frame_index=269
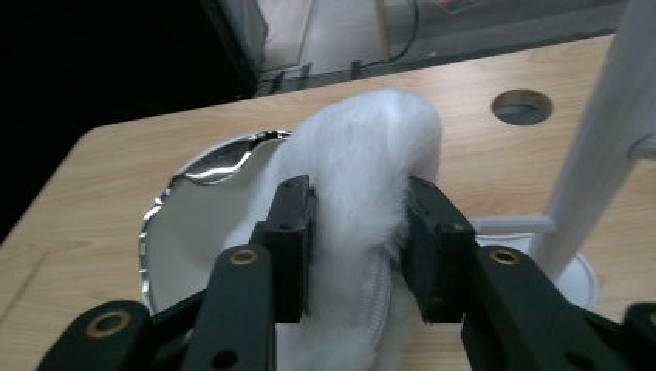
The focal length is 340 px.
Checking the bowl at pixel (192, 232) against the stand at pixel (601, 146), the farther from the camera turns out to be the bowl.
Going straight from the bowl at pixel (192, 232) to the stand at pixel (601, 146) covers 19.9 cm.
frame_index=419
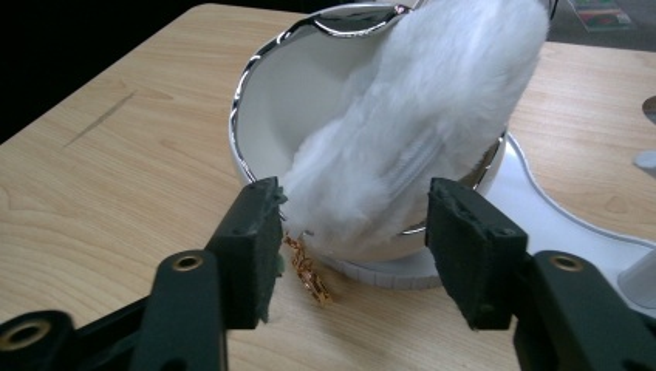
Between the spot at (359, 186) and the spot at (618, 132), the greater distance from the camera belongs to the spot at (618, 132).
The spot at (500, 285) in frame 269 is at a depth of 6.1 cm.
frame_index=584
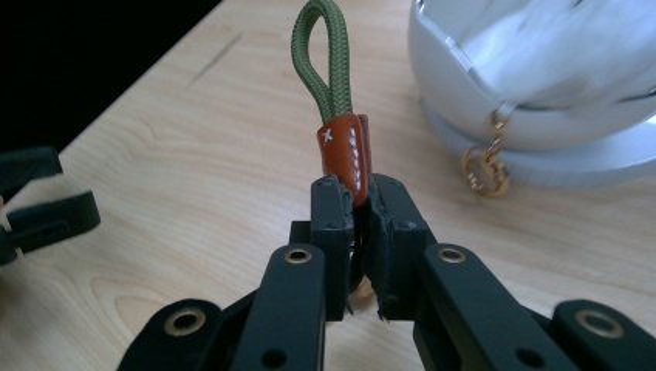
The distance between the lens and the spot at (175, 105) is 32.1 cm.
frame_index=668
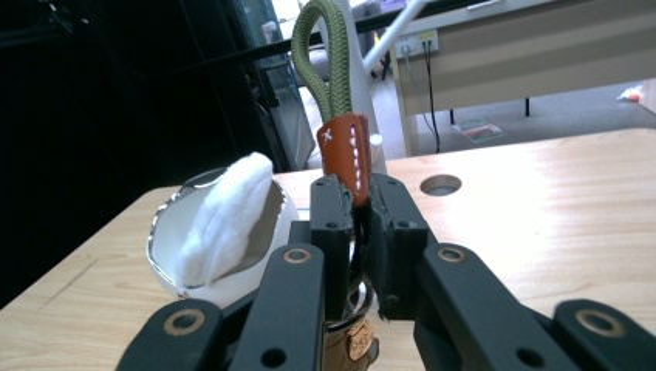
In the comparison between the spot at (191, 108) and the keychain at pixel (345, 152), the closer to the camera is the keychain at pixel (345, 152).
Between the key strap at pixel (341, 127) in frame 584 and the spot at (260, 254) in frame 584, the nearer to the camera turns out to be the key strap at pixel (341, 127) in frame 584.
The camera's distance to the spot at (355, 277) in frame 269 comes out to 9.0 cm.
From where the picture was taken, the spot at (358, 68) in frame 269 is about 153.8 cm away.
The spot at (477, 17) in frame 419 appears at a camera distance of 10.6 cm.
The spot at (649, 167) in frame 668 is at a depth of 34.5 cm.
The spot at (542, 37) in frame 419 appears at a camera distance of 10.8 cm.
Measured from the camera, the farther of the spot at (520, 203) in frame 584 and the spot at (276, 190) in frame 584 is the spot at (276, 190) in frame 584.
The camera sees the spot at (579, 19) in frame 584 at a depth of 11.7 cm.
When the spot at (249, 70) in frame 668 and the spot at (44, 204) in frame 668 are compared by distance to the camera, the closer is the spot at (44, 204) in frame 668.
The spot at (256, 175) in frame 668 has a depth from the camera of 25.7 cm.
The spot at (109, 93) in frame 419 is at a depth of 36.4 cm.
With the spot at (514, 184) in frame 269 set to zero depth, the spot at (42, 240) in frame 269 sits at 10.2 cm.
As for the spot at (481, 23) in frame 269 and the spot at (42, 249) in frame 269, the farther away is the spot at (481, 23) in frame 269.
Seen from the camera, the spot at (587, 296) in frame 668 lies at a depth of 24.4 cm.
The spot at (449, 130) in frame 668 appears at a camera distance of 205.0 cm.
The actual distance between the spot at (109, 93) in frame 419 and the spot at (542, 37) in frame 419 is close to 40.4 cm.
